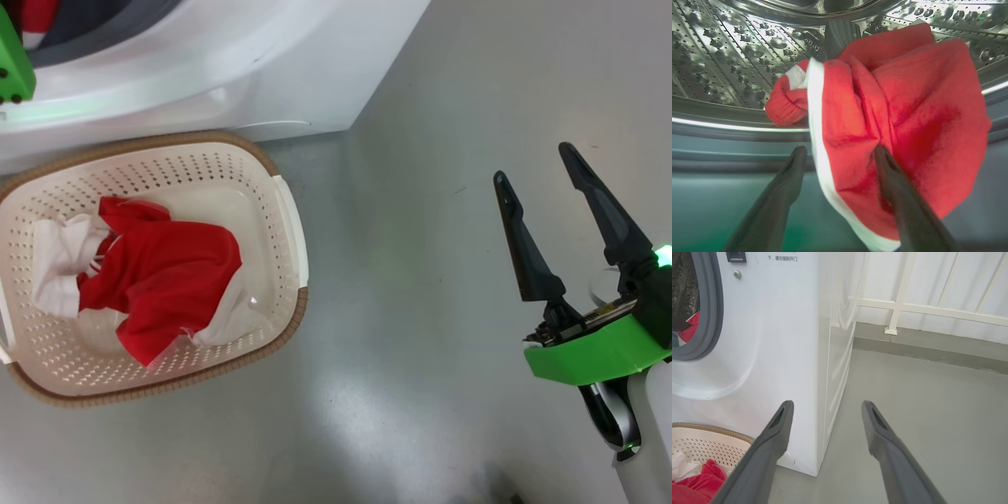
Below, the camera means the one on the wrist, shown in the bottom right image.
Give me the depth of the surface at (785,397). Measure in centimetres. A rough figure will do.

Approximately 26 cm

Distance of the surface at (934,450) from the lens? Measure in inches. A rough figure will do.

Approximately 22 in

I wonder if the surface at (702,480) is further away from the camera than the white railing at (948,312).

No

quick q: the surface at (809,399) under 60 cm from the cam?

Yes

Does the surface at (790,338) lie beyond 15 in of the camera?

No

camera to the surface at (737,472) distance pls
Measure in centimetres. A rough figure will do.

Approximately 6 cm

